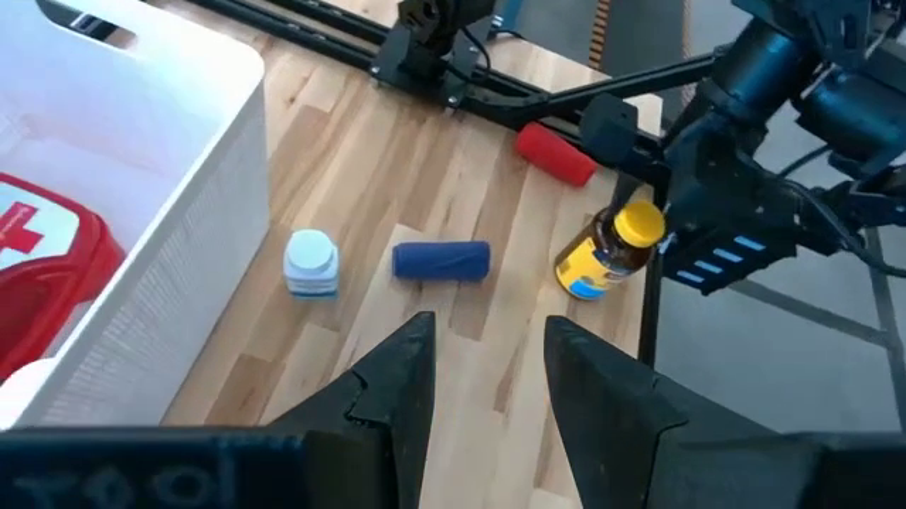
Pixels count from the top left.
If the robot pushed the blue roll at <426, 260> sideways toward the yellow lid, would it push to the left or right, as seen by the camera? right
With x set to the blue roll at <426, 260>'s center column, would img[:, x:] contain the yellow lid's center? yes
